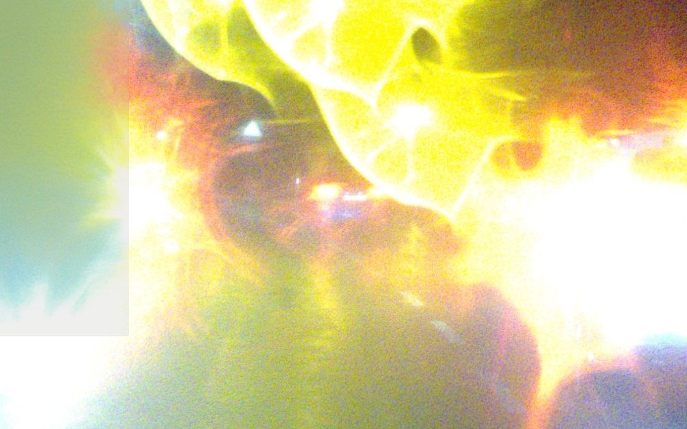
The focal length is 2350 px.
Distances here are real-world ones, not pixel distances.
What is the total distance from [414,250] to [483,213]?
3535 centimetres

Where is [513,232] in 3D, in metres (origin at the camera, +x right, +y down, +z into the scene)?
(1.04, 0.11, 14.44)

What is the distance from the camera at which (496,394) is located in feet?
47.3

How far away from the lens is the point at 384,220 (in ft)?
163

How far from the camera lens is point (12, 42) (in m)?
54.6

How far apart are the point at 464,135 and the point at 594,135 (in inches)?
31.4

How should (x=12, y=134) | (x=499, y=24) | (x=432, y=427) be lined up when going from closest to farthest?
(x=432, y=427) < (x=12, y=134) < (x=499, y=24)

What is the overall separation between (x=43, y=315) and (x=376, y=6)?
14941 mm

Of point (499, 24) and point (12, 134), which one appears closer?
point (12, 134)

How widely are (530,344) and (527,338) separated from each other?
0.04 metres

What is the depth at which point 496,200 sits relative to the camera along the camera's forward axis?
561 inches

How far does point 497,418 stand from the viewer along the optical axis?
14337mm

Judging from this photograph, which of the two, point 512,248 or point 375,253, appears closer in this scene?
point 512,248

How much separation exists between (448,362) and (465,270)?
575 mm

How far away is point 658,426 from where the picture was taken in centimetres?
1433

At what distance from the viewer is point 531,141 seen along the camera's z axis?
14.4 metres

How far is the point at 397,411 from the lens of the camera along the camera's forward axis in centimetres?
1511

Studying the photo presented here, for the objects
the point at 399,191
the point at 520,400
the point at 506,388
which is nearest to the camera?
the point at 520,400

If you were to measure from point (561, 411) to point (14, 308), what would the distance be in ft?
134

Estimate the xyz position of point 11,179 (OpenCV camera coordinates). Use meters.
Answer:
(-7.64, -0.80, 54.33)

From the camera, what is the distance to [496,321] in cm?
1437

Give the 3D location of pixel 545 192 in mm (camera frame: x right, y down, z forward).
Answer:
(1237, -134, 14408)

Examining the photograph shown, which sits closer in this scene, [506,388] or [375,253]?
[506,388]
